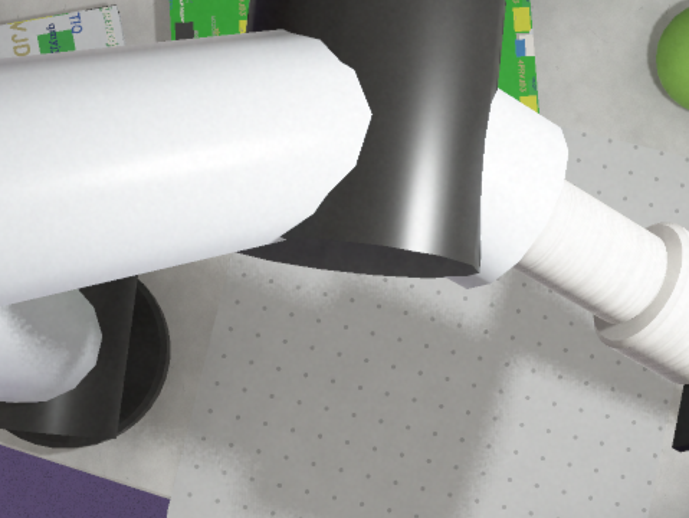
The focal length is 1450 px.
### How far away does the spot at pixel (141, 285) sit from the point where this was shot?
0.97 m

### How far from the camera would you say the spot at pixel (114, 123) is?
0.44 m

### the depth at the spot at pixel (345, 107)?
0.50 m

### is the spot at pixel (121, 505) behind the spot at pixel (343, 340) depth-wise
yes

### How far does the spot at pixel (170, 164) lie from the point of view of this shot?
0.45 m

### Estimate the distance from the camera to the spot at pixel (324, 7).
0.52 m

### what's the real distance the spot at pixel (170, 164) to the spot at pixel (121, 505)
1.42 m

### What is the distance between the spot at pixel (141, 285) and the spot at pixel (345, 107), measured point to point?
0.49 m

